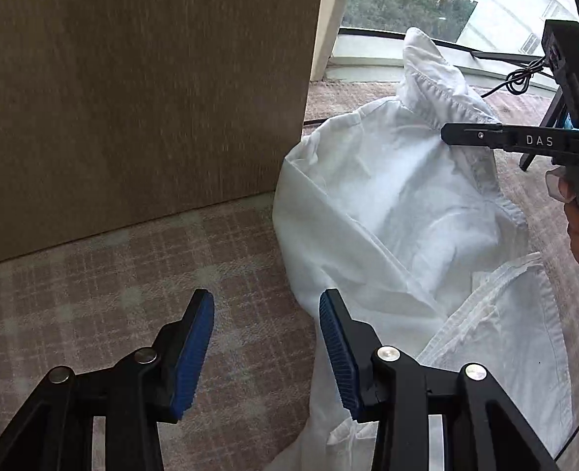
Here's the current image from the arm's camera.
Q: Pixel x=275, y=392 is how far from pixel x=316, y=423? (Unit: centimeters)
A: 2.7
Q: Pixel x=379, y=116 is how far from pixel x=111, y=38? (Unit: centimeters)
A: 19.2
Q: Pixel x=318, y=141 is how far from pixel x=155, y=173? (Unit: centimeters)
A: 10.4
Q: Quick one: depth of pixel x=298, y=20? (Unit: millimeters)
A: 115
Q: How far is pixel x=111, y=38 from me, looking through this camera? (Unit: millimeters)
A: 86
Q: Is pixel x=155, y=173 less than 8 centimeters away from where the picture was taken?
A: Nope
